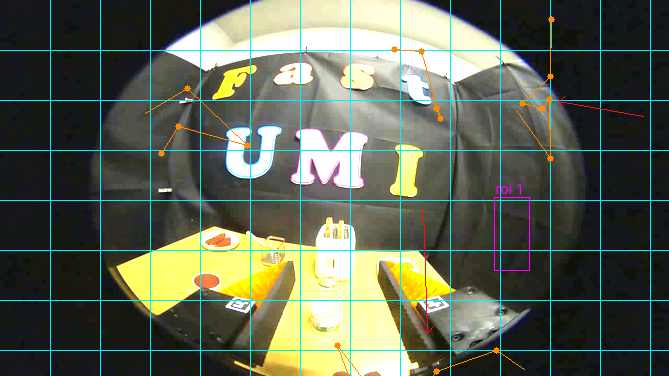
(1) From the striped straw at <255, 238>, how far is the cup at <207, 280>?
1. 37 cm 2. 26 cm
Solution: 2
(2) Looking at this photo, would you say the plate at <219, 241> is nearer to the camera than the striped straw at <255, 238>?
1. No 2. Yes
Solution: 1
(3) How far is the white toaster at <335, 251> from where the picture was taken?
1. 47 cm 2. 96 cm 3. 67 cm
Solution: 1
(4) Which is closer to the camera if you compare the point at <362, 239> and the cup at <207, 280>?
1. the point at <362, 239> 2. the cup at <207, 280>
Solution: 2
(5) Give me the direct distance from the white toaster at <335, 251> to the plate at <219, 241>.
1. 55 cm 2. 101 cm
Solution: 1
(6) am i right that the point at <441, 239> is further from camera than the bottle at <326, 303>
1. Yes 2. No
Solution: 1
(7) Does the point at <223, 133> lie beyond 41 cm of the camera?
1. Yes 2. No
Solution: 1
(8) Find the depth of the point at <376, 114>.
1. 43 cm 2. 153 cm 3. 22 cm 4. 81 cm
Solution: 4
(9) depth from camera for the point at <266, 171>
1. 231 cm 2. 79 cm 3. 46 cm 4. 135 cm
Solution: 2
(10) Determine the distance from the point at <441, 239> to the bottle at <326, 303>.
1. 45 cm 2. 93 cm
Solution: 2
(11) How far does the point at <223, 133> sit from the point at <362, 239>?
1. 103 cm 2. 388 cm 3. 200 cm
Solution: 1
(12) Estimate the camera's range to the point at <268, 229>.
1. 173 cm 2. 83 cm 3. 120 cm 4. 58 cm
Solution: 2
